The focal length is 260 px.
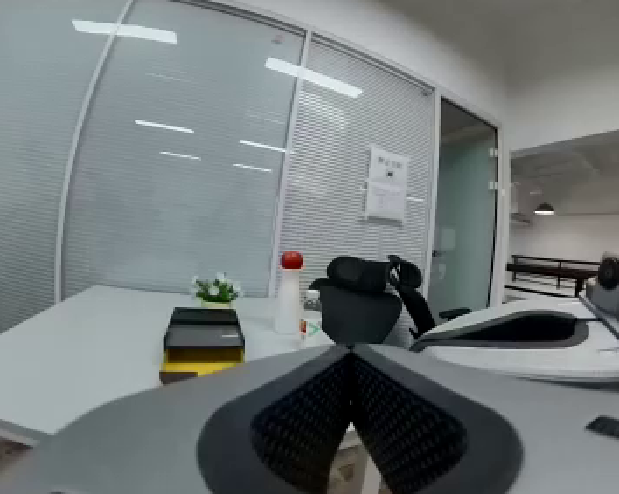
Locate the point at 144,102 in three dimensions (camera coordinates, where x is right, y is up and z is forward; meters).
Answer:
(-0.891, 0.722, 1.170)

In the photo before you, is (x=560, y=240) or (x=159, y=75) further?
(x=560, y=240)

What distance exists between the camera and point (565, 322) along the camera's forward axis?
0.104 metres

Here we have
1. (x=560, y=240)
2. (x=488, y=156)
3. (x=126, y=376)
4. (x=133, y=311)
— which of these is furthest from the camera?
(x=560, y=240)

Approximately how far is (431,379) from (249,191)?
140.3cm

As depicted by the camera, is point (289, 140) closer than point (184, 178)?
No

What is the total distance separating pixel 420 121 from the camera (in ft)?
5.590

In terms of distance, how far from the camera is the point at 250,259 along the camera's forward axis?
4.674 ft

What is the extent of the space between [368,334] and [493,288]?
6.050 feet

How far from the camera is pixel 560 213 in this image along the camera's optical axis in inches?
111.33

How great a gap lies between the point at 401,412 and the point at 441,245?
2.717 metres

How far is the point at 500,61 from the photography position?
1.963 m

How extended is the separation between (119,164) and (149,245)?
16.97 inches

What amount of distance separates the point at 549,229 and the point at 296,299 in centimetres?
409.9

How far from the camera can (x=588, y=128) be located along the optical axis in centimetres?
132.4

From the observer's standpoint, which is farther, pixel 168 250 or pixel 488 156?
pixel 488 156

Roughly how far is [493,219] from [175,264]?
8.344ft

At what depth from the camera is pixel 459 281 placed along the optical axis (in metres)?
2.351

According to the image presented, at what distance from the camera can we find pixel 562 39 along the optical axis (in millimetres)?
1358

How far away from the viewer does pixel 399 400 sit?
7.6cm

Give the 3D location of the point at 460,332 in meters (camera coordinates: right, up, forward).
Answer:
(0.077, -0.047, 0.123)

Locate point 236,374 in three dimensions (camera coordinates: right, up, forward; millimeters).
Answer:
(-25, -43, 86)

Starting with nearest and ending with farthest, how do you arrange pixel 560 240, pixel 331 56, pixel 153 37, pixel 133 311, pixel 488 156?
pixel 133 311 < pixel 153 37 < pixel 331 56 < pixel 488 156 < pixel 560 240
